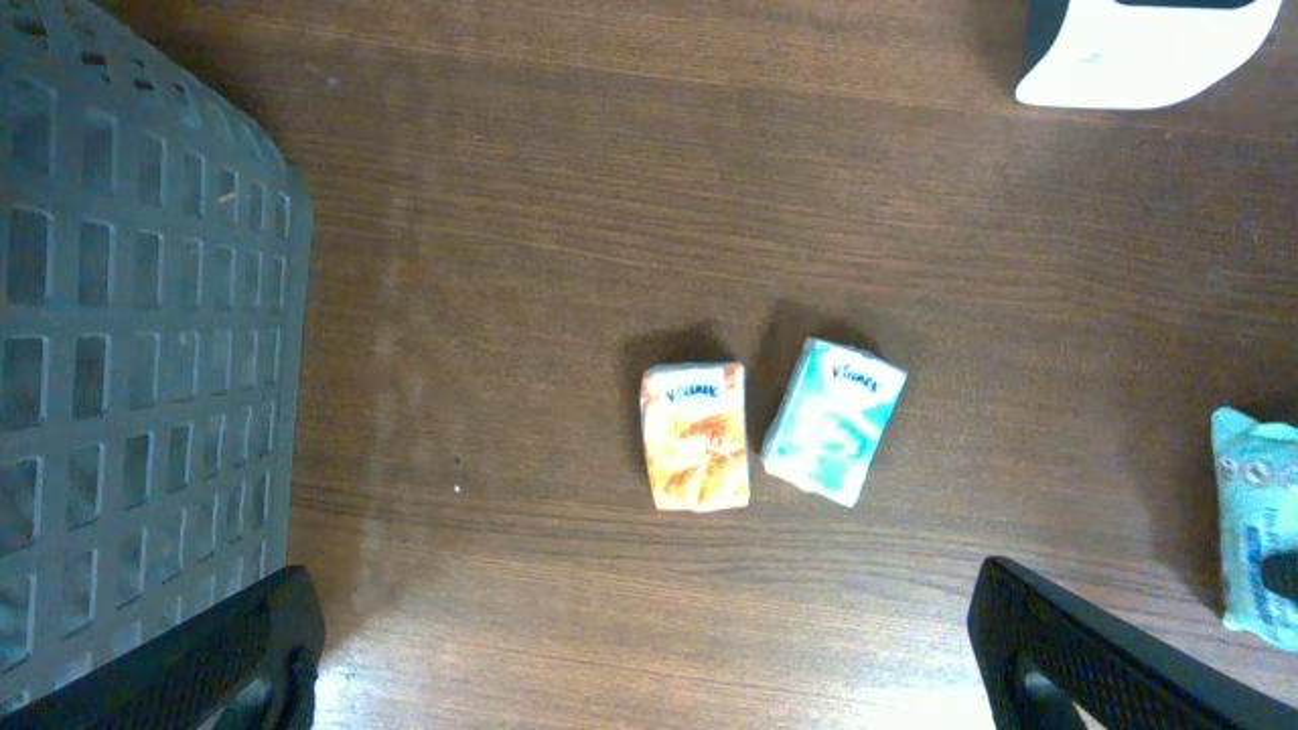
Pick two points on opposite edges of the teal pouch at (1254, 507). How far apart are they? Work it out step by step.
Physical size ≈ 11.3 cm
Opposite edges: (1254, 420), (1254, 633)
Size in pixels = 633 - 420 = 213 px
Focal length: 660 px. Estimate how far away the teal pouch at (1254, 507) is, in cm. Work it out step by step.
Distance from the camera = focal length × physical size / size in pixels = 660 × 11.3 / 213 = 35.0 cm
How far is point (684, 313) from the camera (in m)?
0.370
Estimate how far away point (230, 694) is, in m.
0.077
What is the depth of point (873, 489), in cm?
37.1
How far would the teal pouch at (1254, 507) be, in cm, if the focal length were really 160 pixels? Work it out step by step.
Distance from the camera = focal length × physical size / size in pixels = 160 × 11.3 / 213 = 8.5 cm
